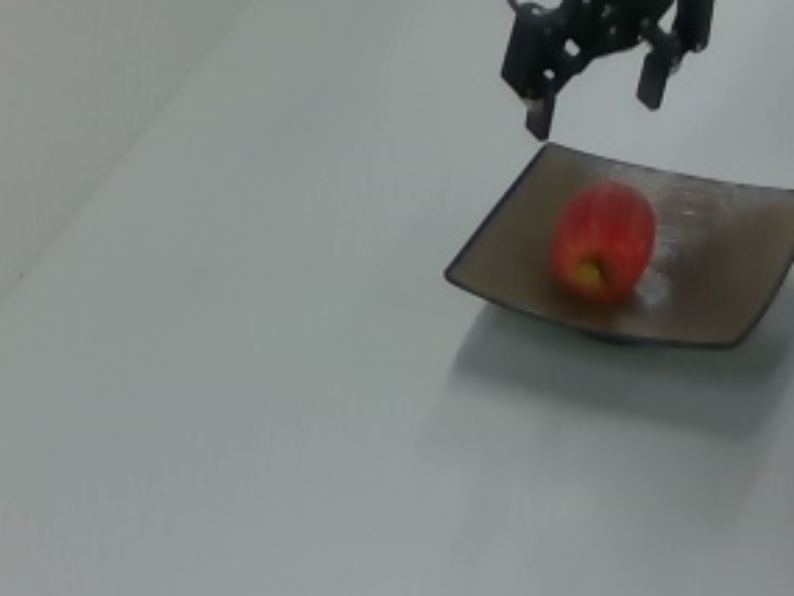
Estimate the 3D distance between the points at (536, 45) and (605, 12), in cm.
5.3
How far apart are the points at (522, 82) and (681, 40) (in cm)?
13.2
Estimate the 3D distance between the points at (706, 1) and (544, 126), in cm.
13.6
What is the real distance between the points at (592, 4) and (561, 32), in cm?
4.1
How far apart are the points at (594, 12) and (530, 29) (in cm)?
4.4
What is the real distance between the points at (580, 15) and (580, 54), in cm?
2.8
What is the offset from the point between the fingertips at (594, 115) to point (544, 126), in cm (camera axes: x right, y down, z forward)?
-4.1, 1.2, -3.0
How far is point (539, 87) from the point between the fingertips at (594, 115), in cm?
7.3
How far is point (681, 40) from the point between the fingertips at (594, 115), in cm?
7.8
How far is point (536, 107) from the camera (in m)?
1.162
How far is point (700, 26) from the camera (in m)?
1.169
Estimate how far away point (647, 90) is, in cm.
121.0
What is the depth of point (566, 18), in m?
1.120
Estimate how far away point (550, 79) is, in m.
1.144
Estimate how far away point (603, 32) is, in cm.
112.4
